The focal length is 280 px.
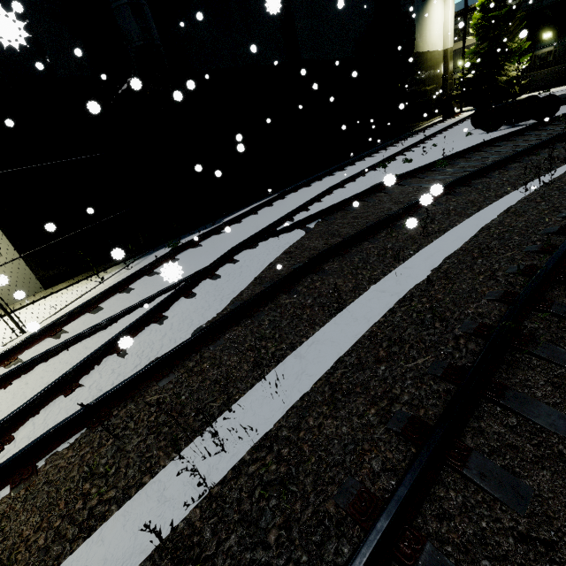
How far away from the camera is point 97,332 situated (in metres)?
4.90

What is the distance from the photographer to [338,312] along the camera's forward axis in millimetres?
4078

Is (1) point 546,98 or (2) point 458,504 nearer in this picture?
(2) point 458,504

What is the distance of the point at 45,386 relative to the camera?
3.90m

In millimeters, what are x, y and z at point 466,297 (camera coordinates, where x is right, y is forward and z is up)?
(2291, 3533, -182)

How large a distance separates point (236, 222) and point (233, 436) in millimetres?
7195

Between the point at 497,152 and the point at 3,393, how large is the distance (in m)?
13.7

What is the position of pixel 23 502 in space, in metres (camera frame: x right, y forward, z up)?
(-2.34, 2.56, -1.99)

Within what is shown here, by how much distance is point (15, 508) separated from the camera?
8.30 feet

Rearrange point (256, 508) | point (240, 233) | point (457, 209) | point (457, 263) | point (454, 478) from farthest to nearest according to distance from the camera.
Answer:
1. point (240, 233)
2. point (457, 209)
3. point (457, 263)
4. point (256, 508)
5. point (454, 478)

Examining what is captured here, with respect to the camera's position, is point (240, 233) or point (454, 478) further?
point (240, 233)

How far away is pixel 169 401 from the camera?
323 cm

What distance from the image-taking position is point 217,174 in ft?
15.4

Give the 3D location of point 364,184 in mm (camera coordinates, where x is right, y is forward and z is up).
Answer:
(2911, 10070, 3509)

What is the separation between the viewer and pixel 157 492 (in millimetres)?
2490

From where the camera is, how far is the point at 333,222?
7254 mm

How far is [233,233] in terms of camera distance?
26.6ft

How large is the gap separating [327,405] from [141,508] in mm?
1822

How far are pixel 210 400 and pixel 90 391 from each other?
168cm

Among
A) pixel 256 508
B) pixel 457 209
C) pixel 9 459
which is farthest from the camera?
pixel 457 209

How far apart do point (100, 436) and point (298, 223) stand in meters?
5.83

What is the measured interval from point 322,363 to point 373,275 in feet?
6.61

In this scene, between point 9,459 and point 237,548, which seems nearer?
point 237,548
